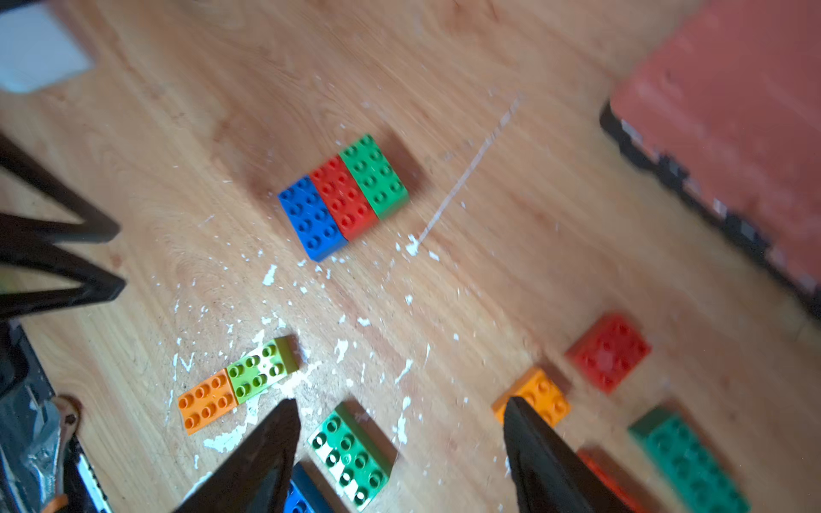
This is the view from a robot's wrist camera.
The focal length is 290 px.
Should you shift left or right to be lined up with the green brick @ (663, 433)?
In the photo, the green brick @ (663, 433) is found to the right of the gripper.

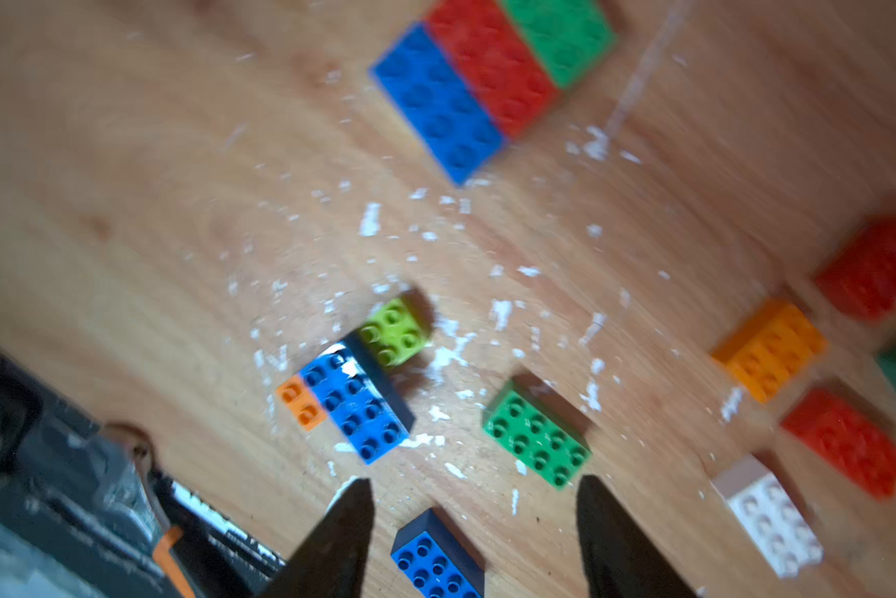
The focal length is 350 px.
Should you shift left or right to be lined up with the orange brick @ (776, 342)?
In the photo, the orange brick @ (776, 342) is found to the right of the gripper.

